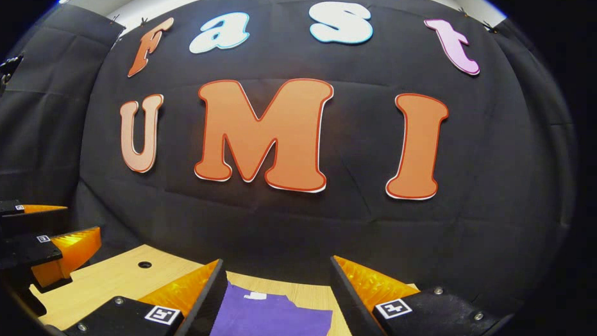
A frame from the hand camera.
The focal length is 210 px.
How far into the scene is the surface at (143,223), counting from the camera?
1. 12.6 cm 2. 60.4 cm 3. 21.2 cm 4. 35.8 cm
2.
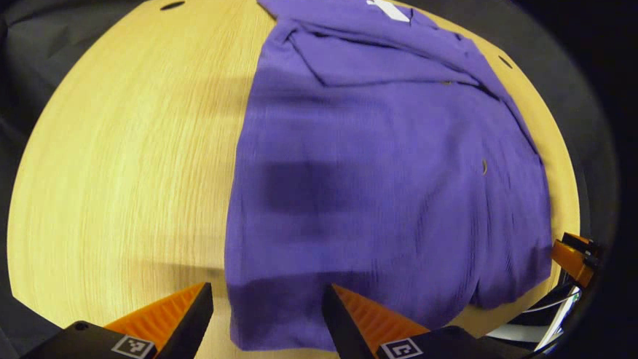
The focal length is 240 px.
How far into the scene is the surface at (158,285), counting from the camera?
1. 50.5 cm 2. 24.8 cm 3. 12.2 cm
3.
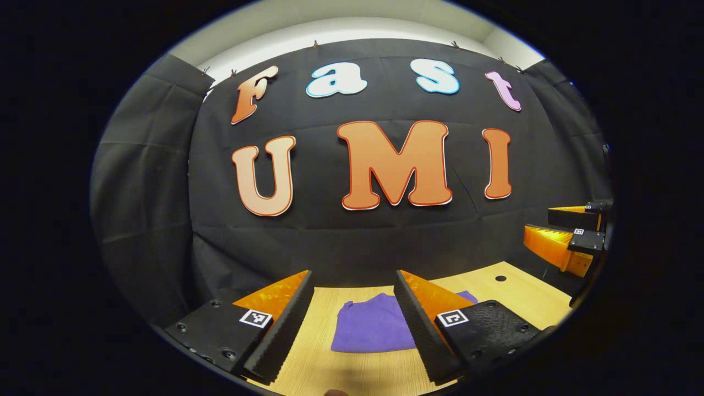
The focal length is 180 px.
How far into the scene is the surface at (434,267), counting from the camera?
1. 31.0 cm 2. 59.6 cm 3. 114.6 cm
2.
